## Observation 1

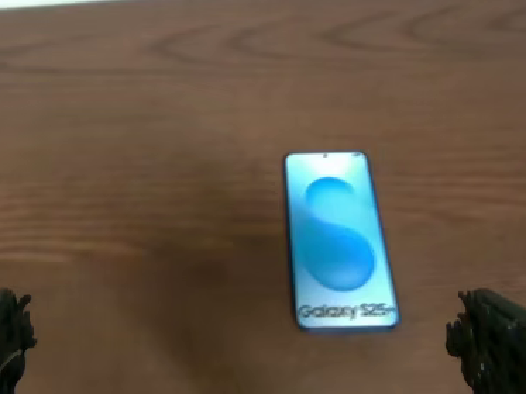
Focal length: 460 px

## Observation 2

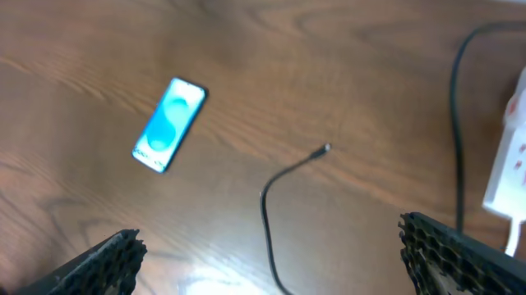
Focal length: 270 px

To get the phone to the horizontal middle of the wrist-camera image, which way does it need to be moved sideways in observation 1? Left
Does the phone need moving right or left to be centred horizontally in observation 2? Right
